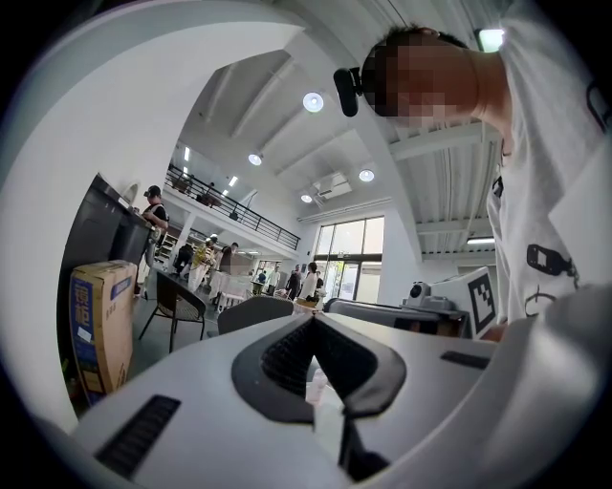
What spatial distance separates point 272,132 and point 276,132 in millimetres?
177

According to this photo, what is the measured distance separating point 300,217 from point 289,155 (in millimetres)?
3256

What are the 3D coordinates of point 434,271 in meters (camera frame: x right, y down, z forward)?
(3.563, 0.779, 3.307)

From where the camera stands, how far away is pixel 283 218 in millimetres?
6859

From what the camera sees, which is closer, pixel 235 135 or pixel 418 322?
pixel 418 322

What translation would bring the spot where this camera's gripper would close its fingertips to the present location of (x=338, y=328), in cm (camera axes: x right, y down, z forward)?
(1.0, -0.2, -3.0)

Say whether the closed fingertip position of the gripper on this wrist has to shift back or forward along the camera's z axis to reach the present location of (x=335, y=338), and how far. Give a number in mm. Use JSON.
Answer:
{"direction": "back", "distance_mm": 31}

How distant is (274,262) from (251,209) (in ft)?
8.98

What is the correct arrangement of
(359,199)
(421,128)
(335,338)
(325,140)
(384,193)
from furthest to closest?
1. (359,199)
2. (384,193)
3. (325,140)
4. (421,128)
5. (335,338)

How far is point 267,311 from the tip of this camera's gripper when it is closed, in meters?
0.71

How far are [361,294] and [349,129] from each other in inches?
207.39

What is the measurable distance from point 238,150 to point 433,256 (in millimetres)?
7529

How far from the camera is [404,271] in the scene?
387.7cm

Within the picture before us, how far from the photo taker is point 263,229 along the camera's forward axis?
20.044 ft

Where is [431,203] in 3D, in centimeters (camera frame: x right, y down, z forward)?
(202.8, -67.3, 192.0)

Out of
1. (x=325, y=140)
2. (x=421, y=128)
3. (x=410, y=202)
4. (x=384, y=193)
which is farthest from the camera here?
(x=384, y=193)

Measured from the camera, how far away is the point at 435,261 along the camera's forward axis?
337.5 centimetres

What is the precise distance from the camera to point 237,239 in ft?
18.85

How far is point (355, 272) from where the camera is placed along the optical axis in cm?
520.1

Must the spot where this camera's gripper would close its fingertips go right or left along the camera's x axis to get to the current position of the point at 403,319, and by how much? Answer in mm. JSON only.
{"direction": "right", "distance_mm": 65}

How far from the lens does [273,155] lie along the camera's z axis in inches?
192.30

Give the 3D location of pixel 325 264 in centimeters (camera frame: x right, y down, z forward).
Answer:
(71.5, 85.6, 618.8)

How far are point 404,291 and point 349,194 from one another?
4255 mm

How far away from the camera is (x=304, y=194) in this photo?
6.23 m

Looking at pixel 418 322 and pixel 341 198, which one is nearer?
pixel 418 322

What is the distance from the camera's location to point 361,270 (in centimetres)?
506.8

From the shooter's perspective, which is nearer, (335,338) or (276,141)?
(335,338)
